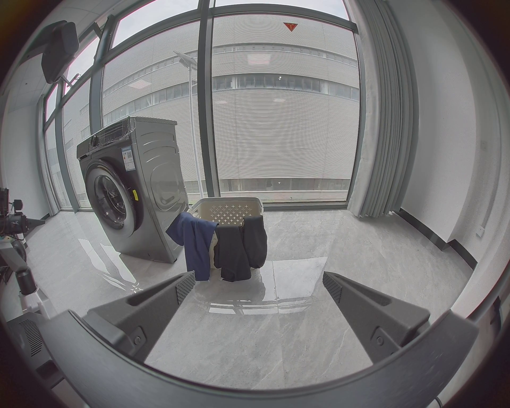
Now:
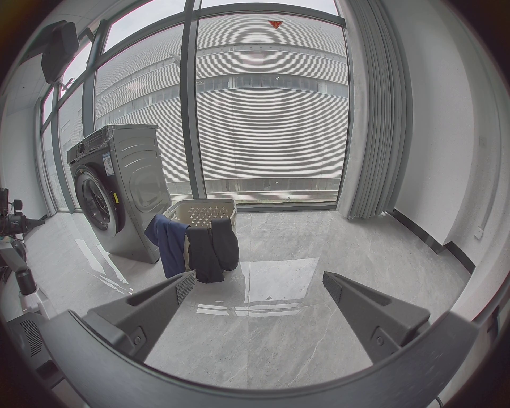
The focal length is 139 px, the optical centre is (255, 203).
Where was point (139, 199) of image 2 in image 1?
[159, 196]
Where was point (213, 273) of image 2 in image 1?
[241, 271]
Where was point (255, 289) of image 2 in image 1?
[281, 286]
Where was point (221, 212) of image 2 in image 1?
[244, 210]
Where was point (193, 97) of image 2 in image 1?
[209, 93]
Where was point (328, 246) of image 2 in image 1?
[343, 243]
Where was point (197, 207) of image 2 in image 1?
[219, 205]
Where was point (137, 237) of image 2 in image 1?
[157, 237]
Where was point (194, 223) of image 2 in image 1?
[218, 221]
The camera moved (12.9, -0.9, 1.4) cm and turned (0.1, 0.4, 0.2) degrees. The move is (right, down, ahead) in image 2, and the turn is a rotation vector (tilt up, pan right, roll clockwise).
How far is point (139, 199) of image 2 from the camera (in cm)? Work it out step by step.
Match in image 1: (159, 196)
Lens distortion: too large to triangulate
Estimated depth: about 62.8 cm
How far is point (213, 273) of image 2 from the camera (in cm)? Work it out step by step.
Match in image 1: (241, 271)
Lens distortion: too large to triangulate
Estimated depth: about 60.4 cm
